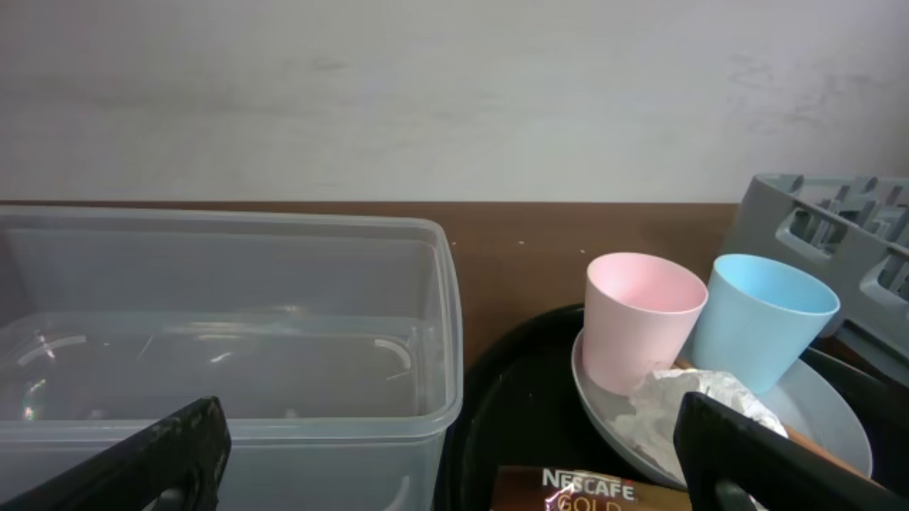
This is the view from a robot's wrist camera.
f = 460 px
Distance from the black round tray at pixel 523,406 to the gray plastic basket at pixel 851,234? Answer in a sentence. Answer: As the crow flies, the gray plastic basket at pixel 851,234 to the black round tray at pixel 523,406 is 33.6 cm.
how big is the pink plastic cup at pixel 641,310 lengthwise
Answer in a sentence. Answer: The true length of the pink plastic cup at pixel 641,310, not its pixel size, is 10.2 cm.
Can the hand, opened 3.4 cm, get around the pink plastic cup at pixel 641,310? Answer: No.
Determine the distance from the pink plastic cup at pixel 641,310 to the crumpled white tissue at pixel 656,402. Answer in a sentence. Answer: Between the pink plastic cup at pixel 641,310 and the crumpled white tissue at pixel 656,402, the distance is 5.9 cm.
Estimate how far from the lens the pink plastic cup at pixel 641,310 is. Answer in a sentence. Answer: The range from the camera to the pink plastic cup at pixel 641,310 is 28.7 cm.
